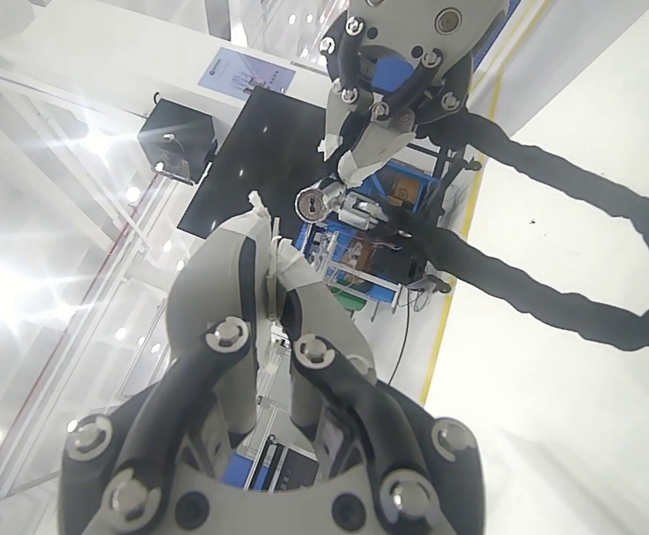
[request] Who's farther from the camera here, the lock seen at [314, 203] or point [85, 451]?
[reply] the lock seen at [314, 203]
[request] the depth at point [44, 246], in centimeters?
[reply] 473 cm
[request] What's the z-distance of point [298, 9] from the camera, in centimeters?
[reply] 541 cm
[request] the depth at point [219, 319], in centimeters?
[reply] 10 cm
